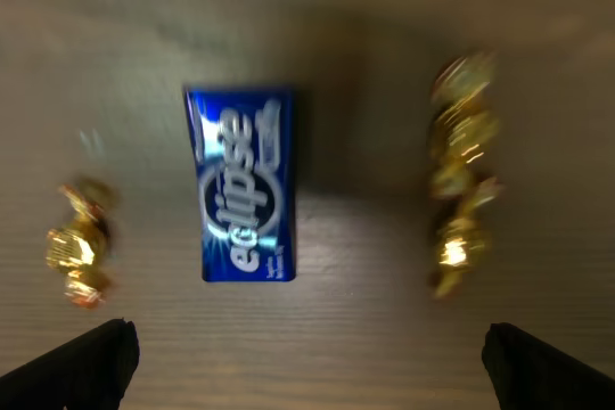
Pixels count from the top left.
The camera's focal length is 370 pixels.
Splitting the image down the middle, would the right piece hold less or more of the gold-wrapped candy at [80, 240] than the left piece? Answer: less
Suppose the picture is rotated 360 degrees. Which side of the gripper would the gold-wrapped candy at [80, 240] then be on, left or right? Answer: left
